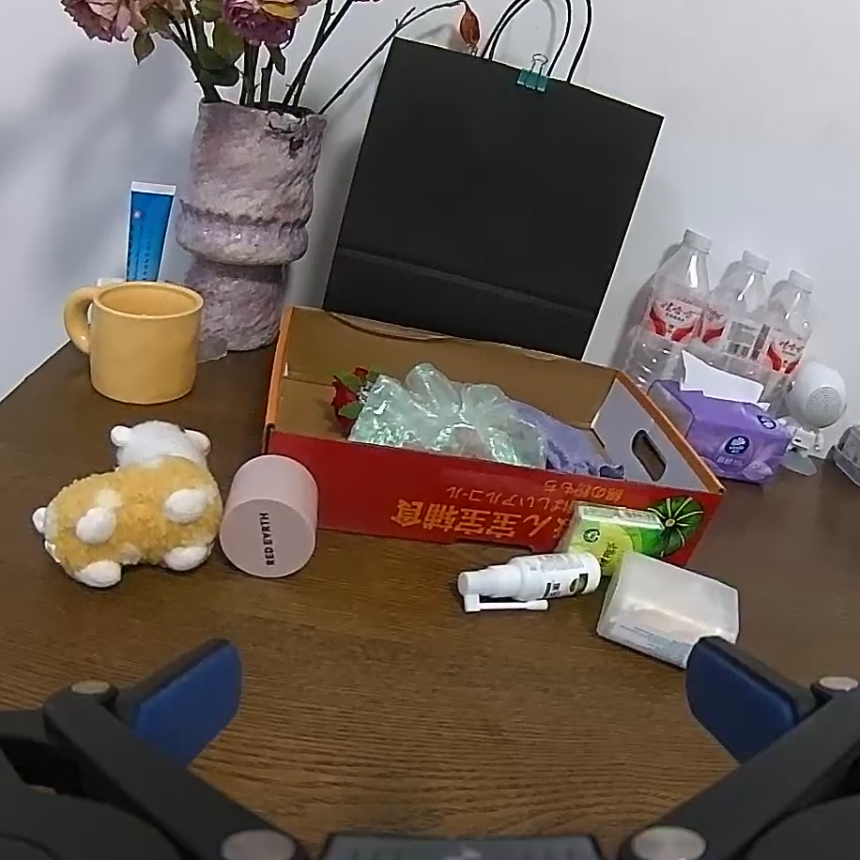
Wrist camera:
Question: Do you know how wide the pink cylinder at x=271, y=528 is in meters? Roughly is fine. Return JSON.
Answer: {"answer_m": 0.05}

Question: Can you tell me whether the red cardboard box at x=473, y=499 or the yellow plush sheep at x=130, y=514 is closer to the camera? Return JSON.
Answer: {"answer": "yellow plush sheep"}

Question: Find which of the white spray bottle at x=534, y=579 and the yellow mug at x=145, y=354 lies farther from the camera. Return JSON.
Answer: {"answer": "yellow mug"}

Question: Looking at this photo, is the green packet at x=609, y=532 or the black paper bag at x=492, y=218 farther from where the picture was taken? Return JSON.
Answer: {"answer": "black paper bag"}

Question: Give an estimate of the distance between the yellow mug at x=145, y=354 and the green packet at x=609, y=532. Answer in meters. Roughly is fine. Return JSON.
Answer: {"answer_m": 0.37}

